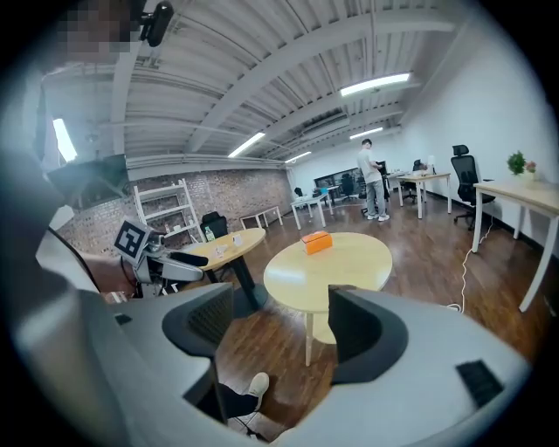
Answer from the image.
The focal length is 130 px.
What depth does the camera see the surface at (x=396, y=219) at? No need to be exact. Write numbers in words.
Answer: Two hundred thirteen centimetres
What depth does the camera see the orange box seen at (x=315, y=242) at? No need to be exact. Write numbers in words.
Answer: Sixty-six centimetres
What depth does the camera see the surface at (x=398, y=173) at? No need to be exact. Write numbers in words.
Answer: Three hundred sixty-nine centimetres
What depth does the camera see the surface at (x=293, y=109) at? No need to be exact. Write numbers in words.
Answer: Two hundred fifty-eight centimetres
What depth does the camera see the surface at (x=169, y=238) at? No need to be exact. Write numbers in words.
Answer: Two hundred forty centimetres
